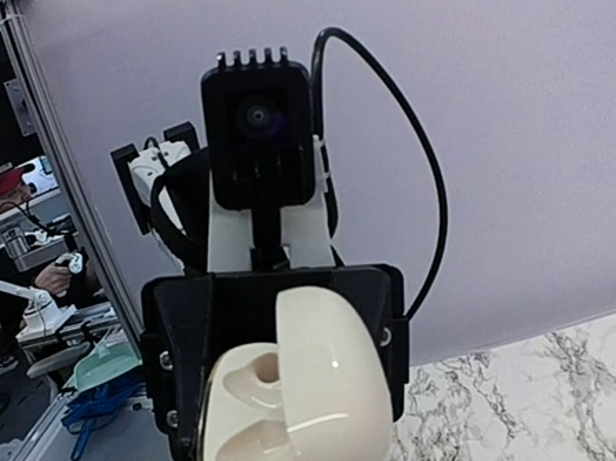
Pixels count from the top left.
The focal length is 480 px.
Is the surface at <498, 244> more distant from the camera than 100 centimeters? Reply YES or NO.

NO

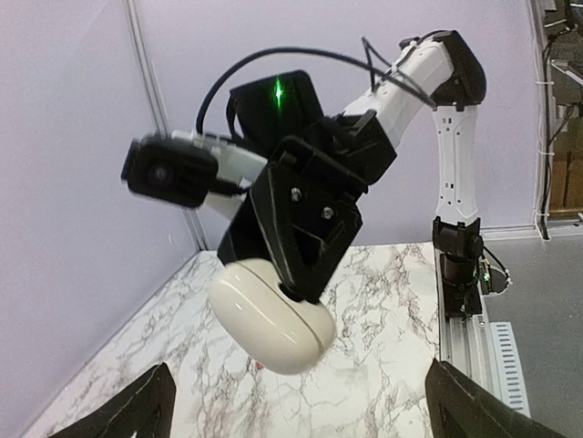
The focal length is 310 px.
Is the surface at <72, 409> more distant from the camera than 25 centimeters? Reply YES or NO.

YES

